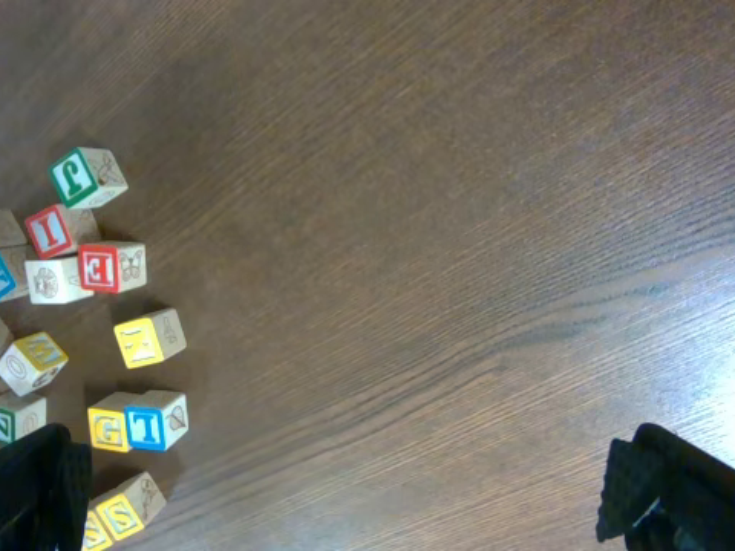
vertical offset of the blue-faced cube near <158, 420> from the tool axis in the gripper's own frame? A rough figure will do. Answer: The up/down move of the end effector in its own frame that lines it up with the blue-faced cube near <158, 420> is 0.16 metres down.
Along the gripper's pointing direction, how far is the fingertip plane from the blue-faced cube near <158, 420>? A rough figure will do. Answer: 0.19 metres in the pointing direction.
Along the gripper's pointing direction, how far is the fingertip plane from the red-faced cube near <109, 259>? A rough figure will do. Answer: 0.22 metres in the pointing direction.
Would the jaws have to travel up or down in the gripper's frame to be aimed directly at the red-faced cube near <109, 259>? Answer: In the gripper's frame, the vertical direction toward the red-faced cube near <109, 259> is down.
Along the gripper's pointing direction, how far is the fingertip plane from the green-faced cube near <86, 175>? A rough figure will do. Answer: 0.24 metres in the pointing direction.
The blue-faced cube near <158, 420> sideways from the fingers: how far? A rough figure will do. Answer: Roughly 0.11 metres to the left for the blue-faced cube near <158, 420>.
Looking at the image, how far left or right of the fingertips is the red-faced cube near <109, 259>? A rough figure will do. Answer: Probably 0.14 metres to the left.
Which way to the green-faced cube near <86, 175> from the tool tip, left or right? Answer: I'm going with left.
